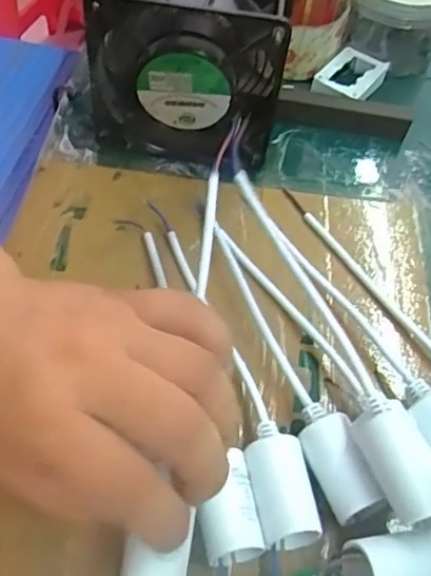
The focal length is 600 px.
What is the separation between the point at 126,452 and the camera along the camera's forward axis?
0.705 feet

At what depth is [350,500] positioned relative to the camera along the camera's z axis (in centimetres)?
27.8

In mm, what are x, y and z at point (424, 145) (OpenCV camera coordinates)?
(156, -107, 444)

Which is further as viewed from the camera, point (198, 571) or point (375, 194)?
point (375, 194)

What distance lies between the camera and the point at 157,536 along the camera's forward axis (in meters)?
0.232

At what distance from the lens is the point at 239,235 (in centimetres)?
36.8

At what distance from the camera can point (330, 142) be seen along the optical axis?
1.440 ft

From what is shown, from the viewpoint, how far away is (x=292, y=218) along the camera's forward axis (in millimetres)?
391

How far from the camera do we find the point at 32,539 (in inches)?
11.22

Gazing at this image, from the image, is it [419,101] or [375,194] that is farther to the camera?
[419,101]

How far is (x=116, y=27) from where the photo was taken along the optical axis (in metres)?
0.334

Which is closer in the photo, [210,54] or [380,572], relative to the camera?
[380,572]

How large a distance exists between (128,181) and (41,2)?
137.2cm

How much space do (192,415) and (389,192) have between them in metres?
0.257

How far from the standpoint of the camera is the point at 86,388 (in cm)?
21.8

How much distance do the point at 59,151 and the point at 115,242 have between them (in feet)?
0.282

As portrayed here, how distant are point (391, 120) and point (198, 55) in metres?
0.167

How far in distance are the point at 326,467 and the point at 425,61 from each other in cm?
36.7

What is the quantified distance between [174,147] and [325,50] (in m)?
0.145

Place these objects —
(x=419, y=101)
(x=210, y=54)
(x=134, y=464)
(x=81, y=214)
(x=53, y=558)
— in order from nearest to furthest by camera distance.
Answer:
(x=134, y=464) → (x=53, y=558) → (x=210, y=54) → (x=81, y=214) → (x=419, y=101)

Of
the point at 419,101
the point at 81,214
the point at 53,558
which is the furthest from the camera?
the point at 419,101

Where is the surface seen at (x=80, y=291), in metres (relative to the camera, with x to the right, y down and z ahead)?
(-0.057, 0.001, 0.254)

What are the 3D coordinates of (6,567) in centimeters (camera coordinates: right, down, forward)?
(-9.2, 12.2, 27.8)
